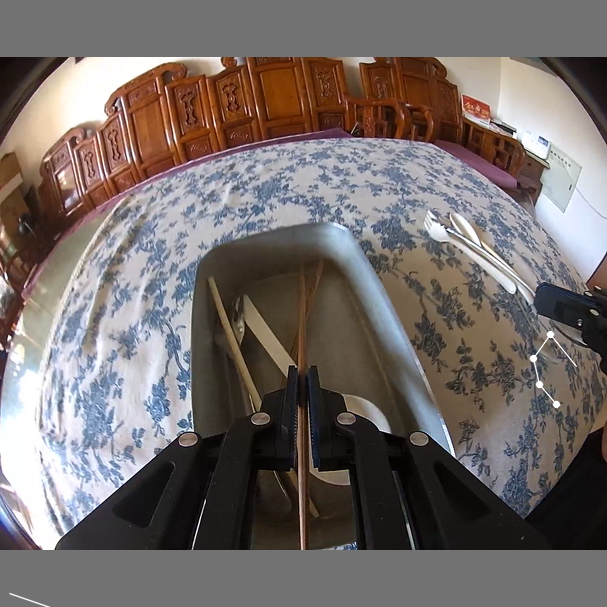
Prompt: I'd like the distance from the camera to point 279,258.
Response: approximately 20.1cm

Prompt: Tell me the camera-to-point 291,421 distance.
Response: approximately 8.2cm

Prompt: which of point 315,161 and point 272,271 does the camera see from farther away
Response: point 315,161

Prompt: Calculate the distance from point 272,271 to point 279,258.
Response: approximately 1.5cm

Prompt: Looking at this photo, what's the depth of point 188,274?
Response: approximately 24.0cm

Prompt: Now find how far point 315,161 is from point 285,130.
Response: approximately 83.2cm

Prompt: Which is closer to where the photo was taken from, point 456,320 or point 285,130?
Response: point 456,320

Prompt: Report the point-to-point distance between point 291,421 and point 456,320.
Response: approximately 17.9cm

